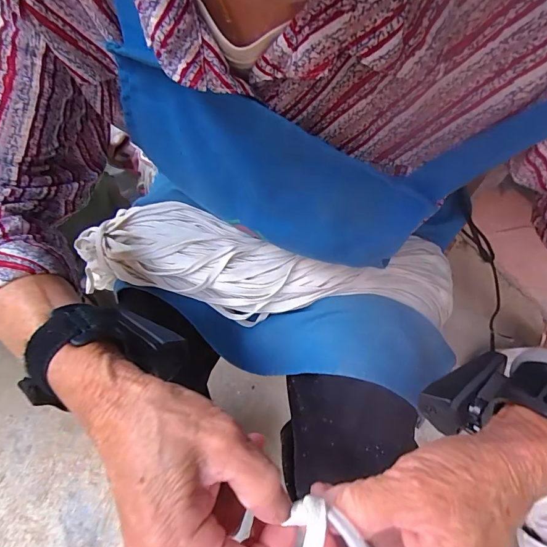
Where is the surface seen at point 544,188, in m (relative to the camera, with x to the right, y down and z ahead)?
(0.185, -0.058, 0.258)

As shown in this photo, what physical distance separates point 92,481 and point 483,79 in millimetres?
869

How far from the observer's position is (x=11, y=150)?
250 mm

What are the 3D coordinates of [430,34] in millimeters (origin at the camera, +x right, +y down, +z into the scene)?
(75, -115, 179)

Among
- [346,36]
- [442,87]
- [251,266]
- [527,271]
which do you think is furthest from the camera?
[527,271]

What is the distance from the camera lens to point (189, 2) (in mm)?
187

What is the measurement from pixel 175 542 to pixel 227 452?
40 mm

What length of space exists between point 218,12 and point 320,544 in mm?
273

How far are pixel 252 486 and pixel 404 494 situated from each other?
7.0cm

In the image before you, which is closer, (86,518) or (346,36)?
(346,36)

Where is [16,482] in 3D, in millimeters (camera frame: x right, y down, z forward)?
(-502, 408, 732)

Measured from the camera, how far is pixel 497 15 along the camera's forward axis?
6.92 inches

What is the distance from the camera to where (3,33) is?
216 mm

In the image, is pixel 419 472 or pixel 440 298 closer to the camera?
pixel 419 472

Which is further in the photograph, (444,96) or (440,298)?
(440,298)

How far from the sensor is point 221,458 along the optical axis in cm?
17.8

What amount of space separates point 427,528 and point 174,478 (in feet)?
0.382

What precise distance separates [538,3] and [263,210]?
19.4 centimetres

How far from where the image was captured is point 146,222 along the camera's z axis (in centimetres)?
41.1

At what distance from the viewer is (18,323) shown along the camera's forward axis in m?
0.219

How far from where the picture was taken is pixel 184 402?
190 mm

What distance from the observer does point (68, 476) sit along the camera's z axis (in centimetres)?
72.8

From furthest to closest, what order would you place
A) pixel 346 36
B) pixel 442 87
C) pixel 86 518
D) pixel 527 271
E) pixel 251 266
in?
pixel 527 271
pixel 86 518
pixel 251 266
pixel 442 87
pixel 346 36
